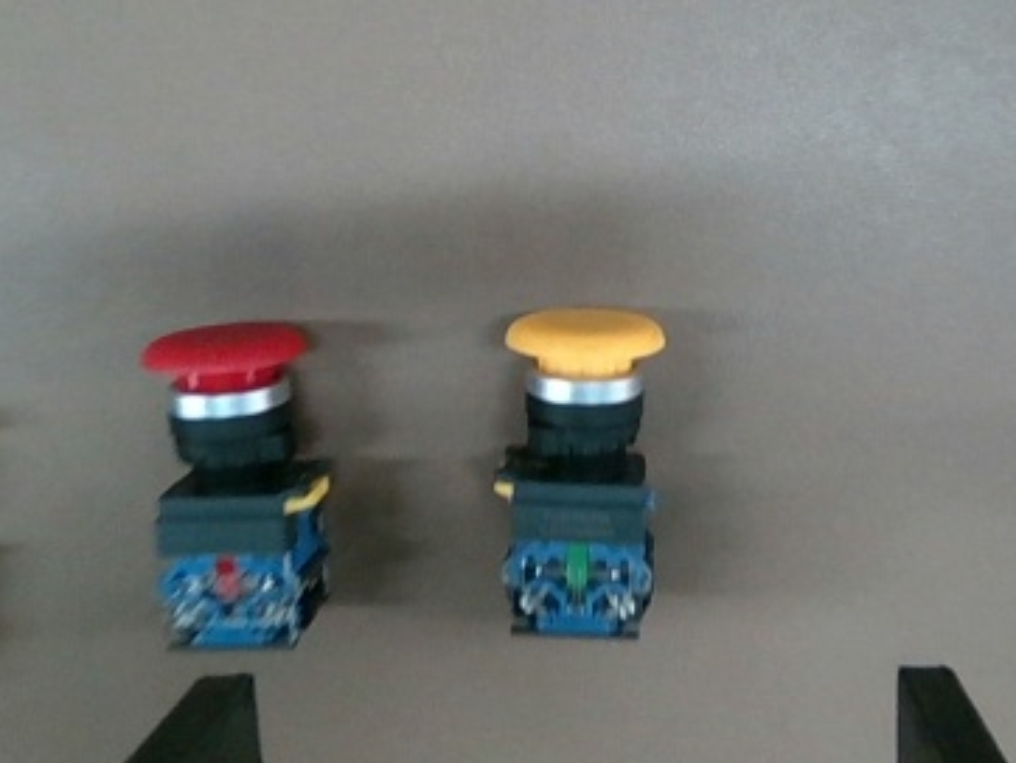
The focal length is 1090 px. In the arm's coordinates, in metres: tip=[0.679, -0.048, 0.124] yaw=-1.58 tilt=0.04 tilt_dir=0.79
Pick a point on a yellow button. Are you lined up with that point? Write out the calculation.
Yellow button: at (579, 458)
Spot straight below the gripper: (612, 504)
Gap right in the picture ~ -0.008 m
Gap up in the picture ~ 0.011 m
Picture right, in the arm's axes = (cos(yaw), sin(yaw)) = (cos(-1.58), sin(-1.58)) = (-0.009, -1.000)
Picture up, in the arm's axes = (-sin(yaw), cos(yaw)) = (1.000, -0.009)
Move = gap right * picture right + gap up * picture up = -0.008 * (-0.009, -1.000) + 0.011 * (1.000, -0.009) = (0.011, 0.008) m
Goal = tip + move = (0.679, -0.048) + (0.011, 0.008) = (0.690, -0.040) m
Length of the move = sqrt(0.011**2 + 0.008**2) = 0.014 m
Lined up (within 0.02 m)? 0.014 < 0.02, so yes
